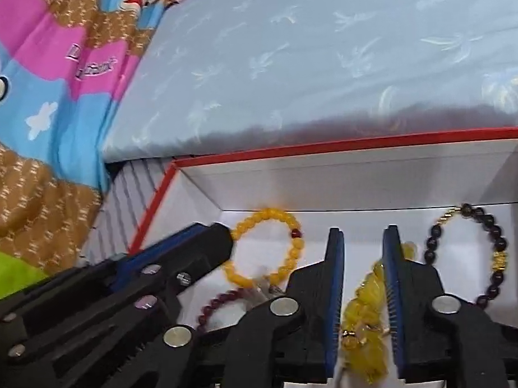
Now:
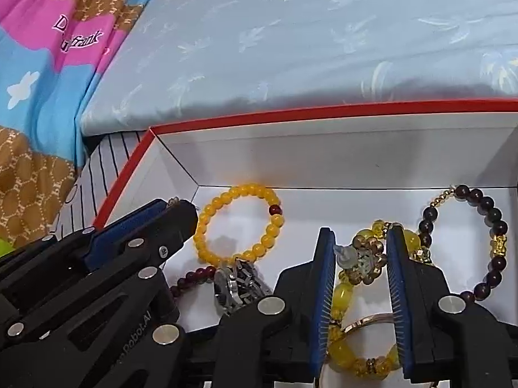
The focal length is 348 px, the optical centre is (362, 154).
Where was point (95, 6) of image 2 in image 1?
[106, 33]
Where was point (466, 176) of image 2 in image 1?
[470, 194]
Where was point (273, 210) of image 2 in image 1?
[294, 234]
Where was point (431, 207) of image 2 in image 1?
[437, 225]
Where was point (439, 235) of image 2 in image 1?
[445, 252]
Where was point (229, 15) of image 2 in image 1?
[239, 39]
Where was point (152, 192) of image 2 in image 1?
[183, 218]
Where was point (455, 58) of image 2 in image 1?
[457, 79]
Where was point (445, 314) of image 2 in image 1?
on the gripper
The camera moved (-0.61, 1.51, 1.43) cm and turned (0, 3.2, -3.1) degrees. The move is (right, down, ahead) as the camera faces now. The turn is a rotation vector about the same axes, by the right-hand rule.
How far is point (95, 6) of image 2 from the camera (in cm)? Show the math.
Same point in image 1: (106, 33)
Lens distortion: too large to triangulate
Estimated depth ≈ 44.6 cm
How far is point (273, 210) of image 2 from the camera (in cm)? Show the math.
Same point in image 1: (294, 234)
Lens distortion: small
Corrected for the turn = (294, 234) rotated by (0, -3.2, 3.1) degrees = (269, 231)
Disparity in y = 231 − 210 = 21 px
Pixels from centre = 231 − 154 = 77 px
Depth = (focal length × move down − pixels from centre × move ahead) / disparity = (348 × 1.51 − 77 × 1.43) / 21 = (525.48 − 110.11) / 21 = 415.37 / 21 = 19.8 cm
